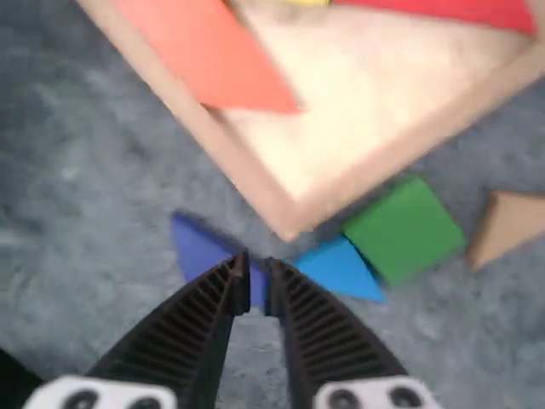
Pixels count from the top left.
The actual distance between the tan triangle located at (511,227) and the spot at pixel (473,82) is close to 6 cm.
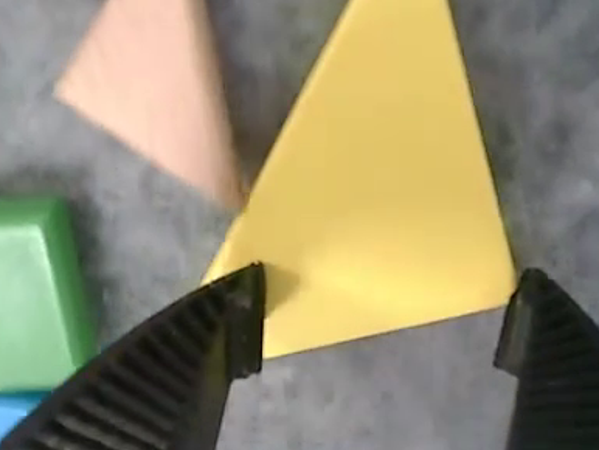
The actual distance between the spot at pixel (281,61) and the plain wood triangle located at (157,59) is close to 2 cm.
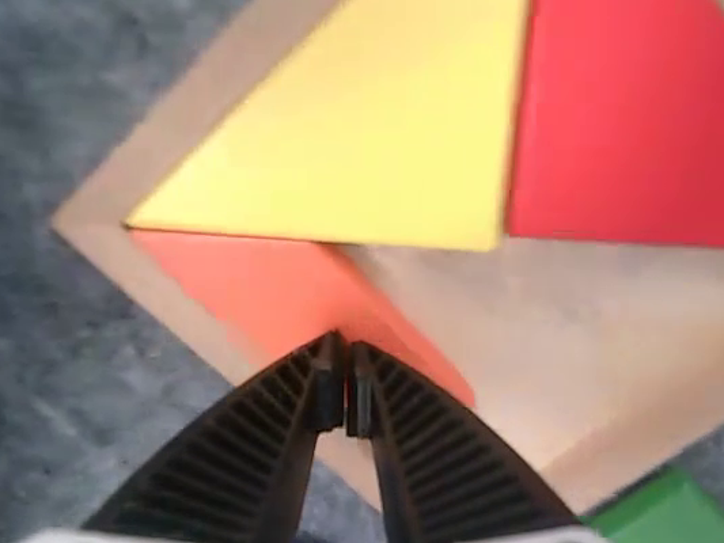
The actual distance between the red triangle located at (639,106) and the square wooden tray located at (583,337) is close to 5 cm.
